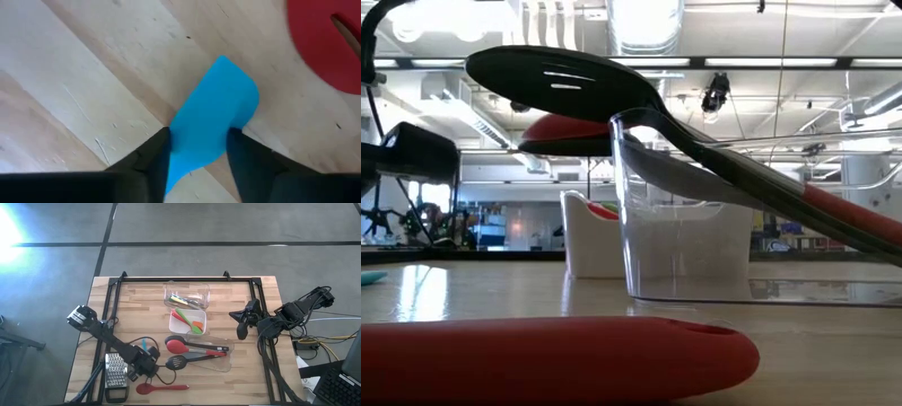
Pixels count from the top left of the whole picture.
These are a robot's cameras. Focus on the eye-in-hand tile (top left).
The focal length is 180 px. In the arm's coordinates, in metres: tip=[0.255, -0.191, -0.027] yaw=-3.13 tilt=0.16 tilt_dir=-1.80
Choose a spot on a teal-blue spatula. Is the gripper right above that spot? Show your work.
Teal-blue spatula: pixel (217, 104)
Going straight down, the gripper lands at: (198, 135)
Error right in the image ≈ 0.009 m
Error up in the image ≈ 0.020 m
Image right, in the arm's axes = (cos(yaw), sin(yaw)) = (cos(-3.13), sin(-3.13)) = (-1.000, -0.012)
Image up, in the arm's axes = (-sin(yaw), cos(yaw)) = (0.012, -1.000)
Move = error right · image right + error up · image up = 0.009 · (-1.000, -0.012) + 0.020 · (0.012, -1.000) = (-0.009, -0.020) m
Goal = tip + move = (0.255, -0.191) + (-0.009, -0.020) = (0.246, -0.211) m
Length of the move = √((-0.009)² + (-0.020)²) = 0.022 m
Lined up (within 0.02 m)? 0.022 ≥ 0.02, so no
